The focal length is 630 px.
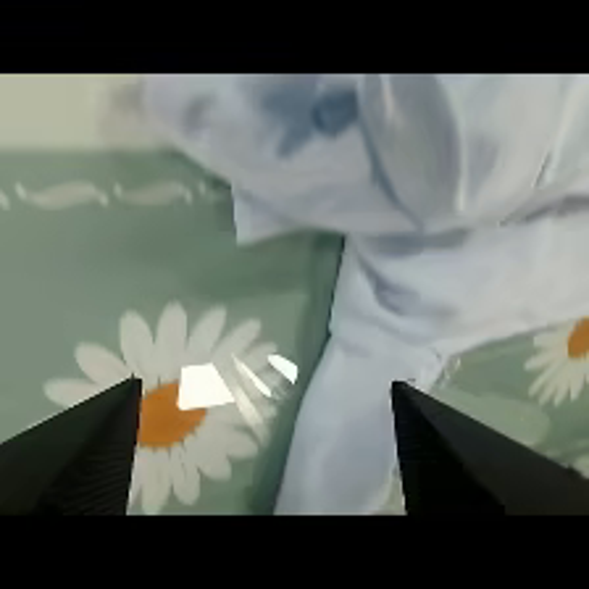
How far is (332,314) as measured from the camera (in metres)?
0.321

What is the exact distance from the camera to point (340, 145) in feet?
0.934

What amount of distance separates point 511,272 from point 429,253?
0.072 metres

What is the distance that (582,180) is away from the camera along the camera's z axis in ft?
1.249

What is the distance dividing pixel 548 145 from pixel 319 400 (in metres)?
0.192

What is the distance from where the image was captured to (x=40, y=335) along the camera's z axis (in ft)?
0.806

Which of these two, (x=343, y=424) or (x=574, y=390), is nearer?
(x=343, y=424)

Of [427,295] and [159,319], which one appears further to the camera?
[427,295]

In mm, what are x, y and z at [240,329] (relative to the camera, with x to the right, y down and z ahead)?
(-16, 12, 294)

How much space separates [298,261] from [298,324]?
1.31 inches

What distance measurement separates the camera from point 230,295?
0.285m

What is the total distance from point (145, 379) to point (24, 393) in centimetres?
5.0

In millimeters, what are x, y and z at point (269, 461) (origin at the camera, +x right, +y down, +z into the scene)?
(-3, 84, 338)

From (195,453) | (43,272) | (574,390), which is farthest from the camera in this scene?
(574,390)

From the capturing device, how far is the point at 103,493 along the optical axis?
99mm

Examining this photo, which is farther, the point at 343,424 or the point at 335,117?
the point at 343,424

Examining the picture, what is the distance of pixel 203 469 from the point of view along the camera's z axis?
1.033 ft

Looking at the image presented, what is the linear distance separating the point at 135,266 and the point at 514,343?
26.5 centimetres

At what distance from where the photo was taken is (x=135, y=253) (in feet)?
0.835

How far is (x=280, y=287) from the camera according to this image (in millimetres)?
297

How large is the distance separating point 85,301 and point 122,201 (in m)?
0.042

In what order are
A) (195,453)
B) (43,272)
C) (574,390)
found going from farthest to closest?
1. (574,390)
2. (195,453)
3. (43,272)

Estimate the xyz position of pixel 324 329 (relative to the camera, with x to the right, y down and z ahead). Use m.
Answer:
(0.026, 0.013, 0.322)
